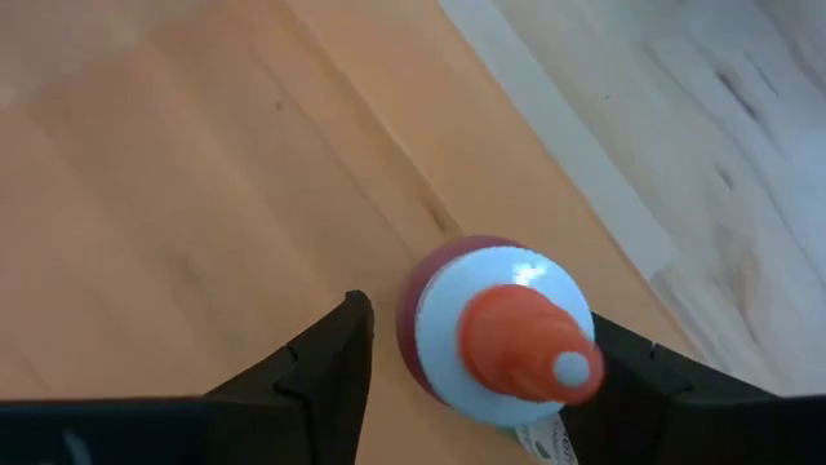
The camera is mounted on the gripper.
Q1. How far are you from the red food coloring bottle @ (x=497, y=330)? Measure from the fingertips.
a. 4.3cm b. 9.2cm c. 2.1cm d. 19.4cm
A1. a. 4.3cm

